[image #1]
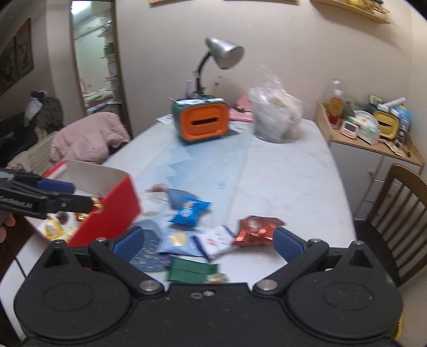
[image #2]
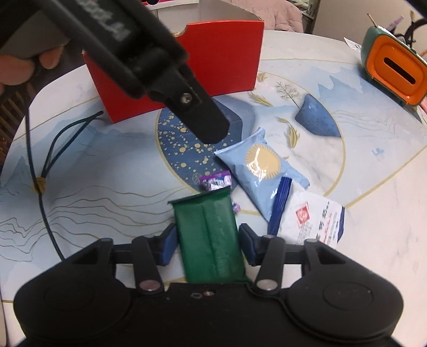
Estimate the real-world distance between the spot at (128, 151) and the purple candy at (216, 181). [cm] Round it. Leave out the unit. 11
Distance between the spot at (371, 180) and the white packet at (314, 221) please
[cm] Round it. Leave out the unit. 13
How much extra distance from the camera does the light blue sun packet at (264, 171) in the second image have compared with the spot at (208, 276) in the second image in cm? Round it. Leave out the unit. 5
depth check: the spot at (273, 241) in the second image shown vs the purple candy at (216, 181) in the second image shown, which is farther purple candy at (216, 181) in the second image shown
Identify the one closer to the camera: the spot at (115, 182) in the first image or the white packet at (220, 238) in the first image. white packet at (220, 238) in the first image
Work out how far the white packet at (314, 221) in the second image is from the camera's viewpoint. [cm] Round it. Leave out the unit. 15
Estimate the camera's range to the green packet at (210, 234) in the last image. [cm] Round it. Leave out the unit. 13
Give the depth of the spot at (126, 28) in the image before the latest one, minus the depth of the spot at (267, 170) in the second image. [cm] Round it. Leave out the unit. 75
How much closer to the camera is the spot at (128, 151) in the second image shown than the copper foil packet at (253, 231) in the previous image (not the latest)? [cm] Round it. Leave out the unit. 13
